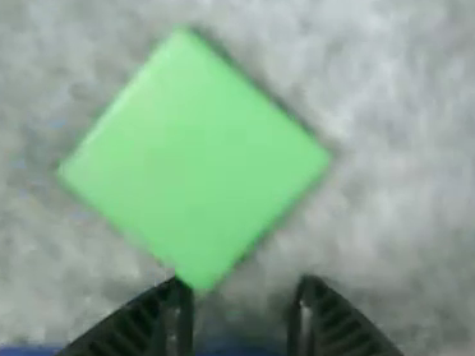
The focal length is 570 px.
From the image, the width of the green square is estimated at 3 cm.
